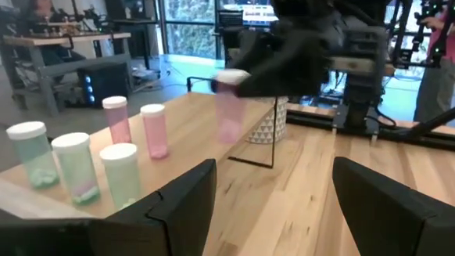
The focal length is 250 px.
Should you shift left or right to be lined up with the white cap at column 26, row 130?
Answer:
left
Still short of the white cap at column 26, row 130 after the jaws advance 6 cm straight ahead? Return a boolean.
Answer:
true
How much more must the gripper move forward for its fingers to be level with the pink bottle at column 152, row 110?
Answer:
~6.9 in
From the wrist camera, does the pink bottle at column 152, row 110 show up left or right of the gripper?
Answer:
left
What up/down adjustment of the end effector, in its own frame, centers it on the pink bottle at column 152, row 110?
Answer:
down 1.0 in
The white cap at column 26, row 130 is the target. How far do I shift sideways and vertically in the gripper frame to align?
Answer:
left 8.4 in; down 1.0 in
